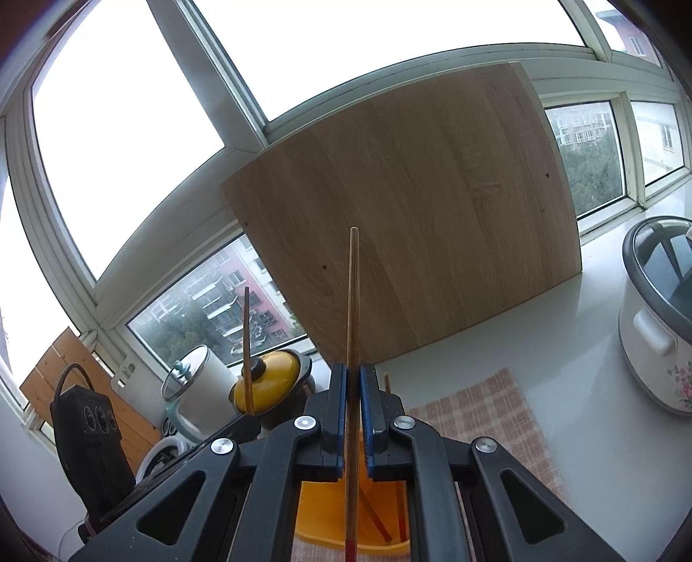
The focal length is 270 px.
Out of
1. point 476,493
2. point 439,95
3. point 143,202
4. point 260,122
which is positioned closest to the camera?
point 476,493

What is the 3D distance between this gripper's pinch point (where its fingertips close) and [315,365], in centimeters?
45.0

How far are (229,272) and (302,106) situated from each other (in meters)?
0.384

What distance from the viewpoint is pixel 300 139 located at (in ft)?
1.087

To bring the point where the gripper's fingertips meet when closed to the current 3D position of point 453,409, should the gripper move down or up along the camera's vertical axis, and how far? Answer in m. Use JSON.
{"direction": "down", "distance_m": 0.118}

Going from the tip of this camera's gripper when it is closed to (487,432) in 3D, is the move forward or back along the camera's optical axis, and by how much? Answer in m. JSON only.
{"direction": "forward", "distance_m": 0.150}

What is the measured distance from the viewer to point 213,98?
30.5 centimetres

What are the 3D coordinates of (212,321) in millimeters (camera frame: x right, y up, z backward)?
(-356, -55, -634)

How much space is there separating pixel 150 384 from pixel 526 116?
1138mm

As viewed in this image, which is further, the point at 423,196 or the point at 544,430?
the point at 423,196

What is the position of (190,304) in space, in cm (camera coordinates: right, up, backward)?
(-41.0, -1.1, -60.8)

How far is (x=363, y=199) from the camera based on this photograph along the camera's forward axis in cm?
36.7

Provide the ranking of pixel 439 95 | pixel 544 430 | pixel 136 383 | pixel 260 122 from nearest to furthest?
pixel 544 430, pixel 439 95, pixel 260 122, pixel 136 383

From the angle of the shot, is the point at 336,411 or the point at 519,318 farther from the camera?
the point at 519,318

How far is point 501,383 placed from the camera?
320 millimetres

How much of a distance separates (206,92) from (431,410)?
62.7cm

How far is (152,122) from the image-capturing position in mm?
344

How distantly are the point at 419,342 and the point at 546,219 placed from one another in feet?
1.055

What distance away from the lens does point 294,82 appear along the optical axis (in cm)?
35.8

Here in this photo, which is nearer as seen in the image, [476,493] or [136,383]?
[476,493]

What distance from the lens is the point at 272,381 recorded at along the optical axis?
433 millimetres

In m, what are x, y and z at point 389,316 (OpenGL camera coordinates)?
(0.071, -0.027, -0.446)

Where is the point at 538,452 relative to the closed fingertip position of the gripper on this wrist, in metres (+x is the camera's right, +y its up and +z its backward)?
(0.223, -0.142, -0.084)

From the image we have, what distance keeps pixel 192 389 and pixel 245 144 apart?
1.555 feet

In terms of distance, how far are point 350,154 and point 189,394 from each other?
53.3 centimetres

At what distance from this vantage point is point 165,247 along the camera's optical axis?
0.446 meters

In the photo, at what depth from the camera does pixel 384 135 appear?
323 millimetres
